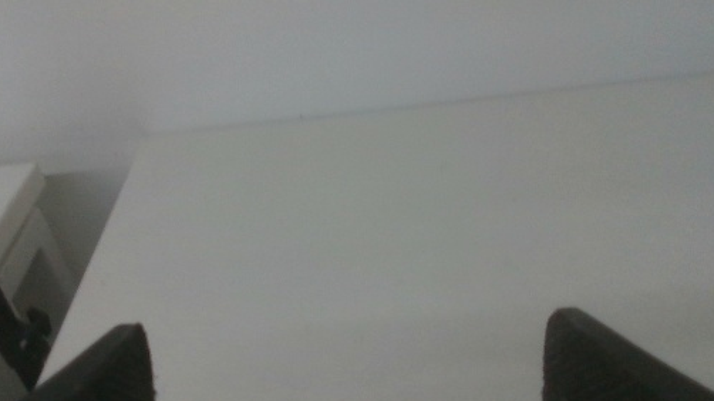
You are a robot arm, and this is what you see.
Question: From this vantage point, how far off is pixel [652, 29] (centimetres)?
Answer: 63.7 centimetres

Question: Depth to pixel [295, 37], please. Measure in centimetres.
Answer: 61.9 centimetres

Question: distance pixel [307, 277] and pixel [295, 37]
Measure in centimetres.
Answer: 26.2 centimetres

